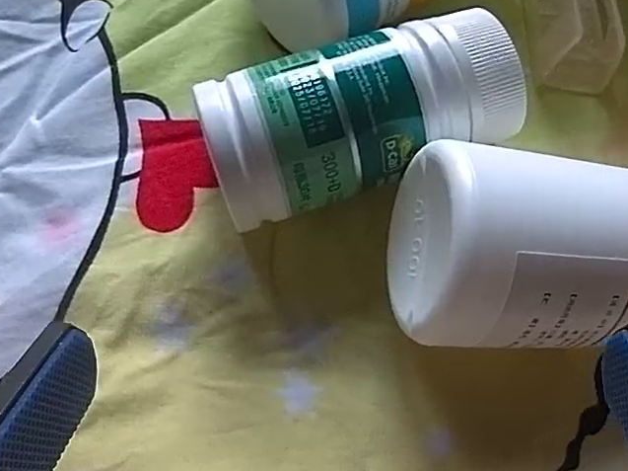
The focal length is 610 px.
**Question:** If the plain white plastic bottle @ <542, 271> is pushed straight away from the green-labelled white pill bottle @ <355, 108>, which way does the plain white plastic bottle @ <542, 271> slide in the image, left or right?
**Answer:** right

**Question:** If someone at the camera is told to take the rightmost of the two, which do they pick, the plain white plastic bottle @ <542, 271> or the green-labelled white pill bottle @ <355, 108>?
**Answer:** the plain white plastic bottle

